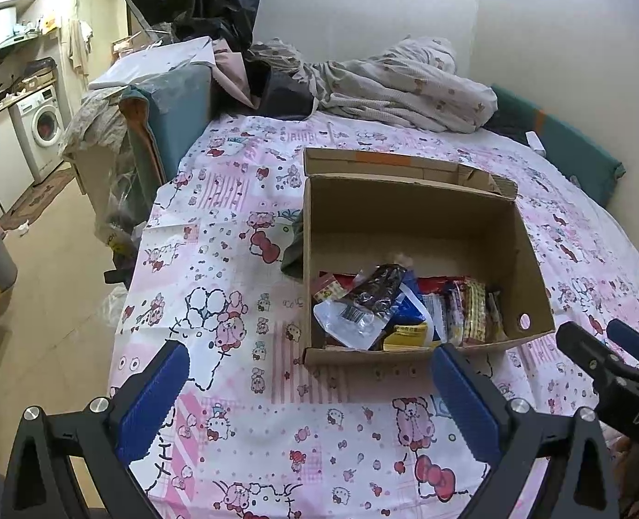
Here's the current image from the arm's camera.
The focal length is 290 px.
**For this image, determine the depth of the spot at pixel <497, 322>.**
Roughly 0.320 meters from the viewpoint.

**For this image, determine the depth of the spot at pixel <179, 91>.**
Roughly 0.471 meters from the viewpoint.

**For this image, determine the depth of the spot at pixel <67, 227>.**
Roughly 1.125 meters from the viewpoint.

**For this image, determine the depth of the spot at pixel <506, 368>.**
Roughly 0.295 meters from the viewpoint.

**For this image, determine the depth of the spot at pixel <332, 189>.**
Roughly 0.310 meters from the viewpoint.

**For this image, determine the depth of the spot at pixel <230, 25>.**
Roughly 0.747 meters from the viewpoint.

